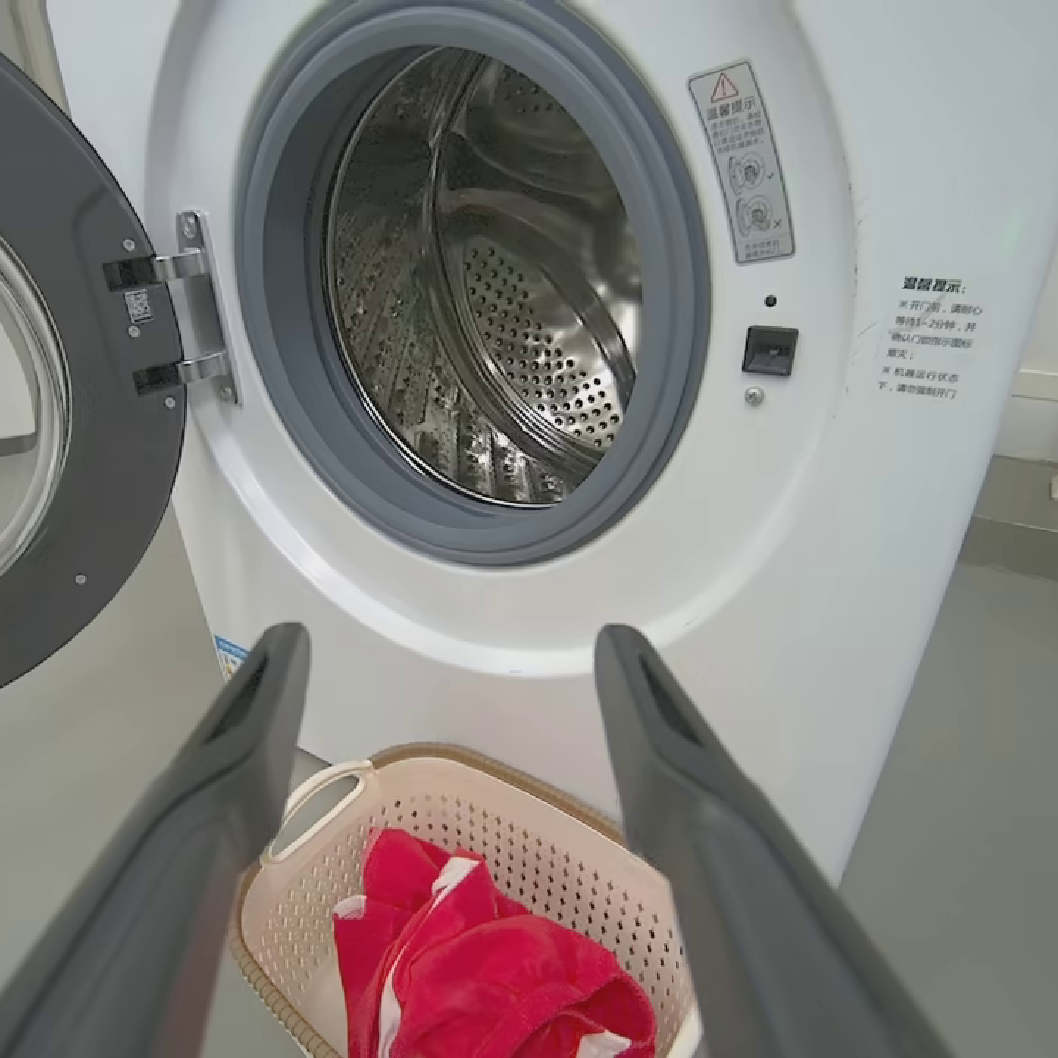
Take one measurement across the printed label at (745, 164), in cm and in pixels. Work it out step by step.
Physical size: about 8.4 cm
Edge pixels: (720, 70), (770, 259)
Size in the image = sqrt((770 - 720)^2 + (259 - 70)^2) = 196 px
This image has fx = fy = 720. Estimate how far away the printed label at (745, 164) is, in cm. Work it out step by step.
Distance from the camera = focal length * physical size / size in the image = 720 * 8.4 / 196 = 30.9 cm
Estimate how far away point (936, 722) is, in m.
0.791
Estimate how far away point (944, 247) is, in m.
0.279
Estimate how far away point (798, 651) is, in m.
0.395
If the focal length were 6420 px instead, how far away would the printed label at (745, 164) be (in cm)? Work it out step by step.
Distance from the camera = focal length * physical size / size in the image = 6420 * 8.4 / 196 = 275.1 cm
